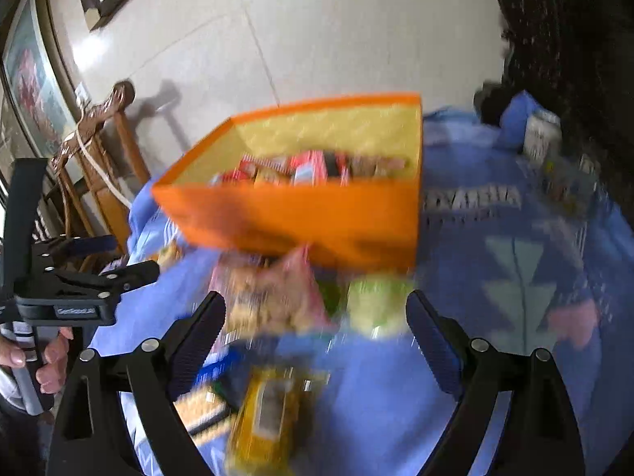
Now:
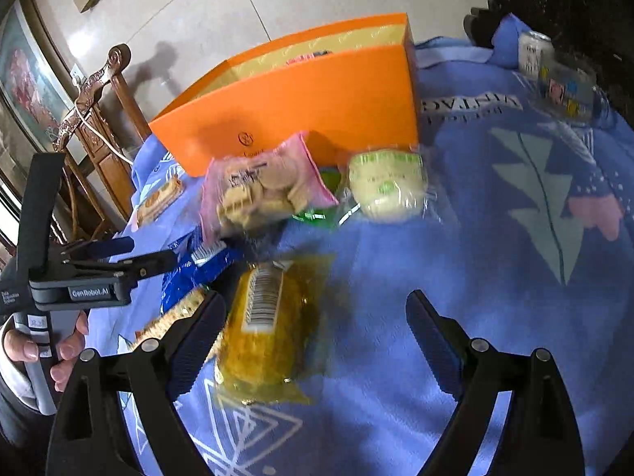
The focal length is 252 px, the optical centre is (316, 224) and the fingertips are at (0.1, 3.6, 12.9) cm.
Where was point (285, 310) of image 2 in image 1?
[287, 418]
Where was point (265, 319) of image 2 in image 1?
[272, 428]
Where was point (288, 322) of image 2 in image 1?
[290, 430]
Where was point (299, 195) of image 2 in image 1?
[301, 321]
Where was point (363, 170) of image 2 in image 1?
[361, 299]
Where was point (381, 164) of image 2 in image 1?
[378, 297]
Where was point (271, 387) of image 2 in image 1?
[274, 471]
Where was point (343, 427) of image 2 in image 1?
out of view
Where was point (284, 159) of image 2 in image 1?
[288, 284]
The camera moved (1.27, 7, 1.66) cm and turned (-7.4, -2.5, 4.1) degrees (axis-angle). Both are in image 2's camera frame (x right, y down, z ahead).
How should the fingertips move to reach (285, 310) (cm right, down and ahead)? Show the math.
Match in image 1: (287, 418)
Lens distortion: too large to triangulate
Depth ≈ 13.5 cm
Right of the camera ≈ -1.8 cm
Down from the camera ≈ 4.8 cm
From the fingertips = (right, down, depth) − fingertips = (-1.8, 4.8, 13.5) − (0.1, 3.6, 12.9) = (-1.9, 1.2, 0.6) cm
Would the fingertips close on that exact spot? maybe
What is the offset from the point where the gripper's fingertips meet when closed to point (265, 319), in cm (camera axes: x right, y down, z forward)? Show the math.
Match in image 1: (272, 428)
Lens distortion: too large to triangulate
Depth ≈ 12.7 cm
Right of the camera ≈ -2.8 cm
Down from the camera ≈ 5.1 cm
From the fingertips = (right, down, depth) − fingertips = (-2.8, 5.1, 12.7) − (0.1, 3.6, 12.9) = (-2.9, 1.5, -0.2) cm
Would the fingertips close on that exact spot? maybe
